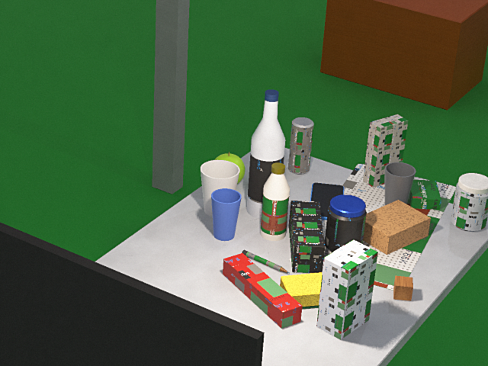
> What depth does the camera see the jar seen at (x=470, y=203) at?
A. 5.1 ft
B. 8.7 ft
B.
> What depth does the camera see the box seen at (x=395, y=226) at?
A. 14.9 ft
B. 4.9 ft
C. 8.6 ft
C.
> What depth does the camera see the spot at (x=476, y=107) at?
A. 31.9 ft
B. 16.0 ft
B.
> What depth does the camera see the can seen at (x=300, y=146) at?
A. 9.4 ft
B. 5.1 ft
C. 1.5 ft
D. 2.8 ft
A.
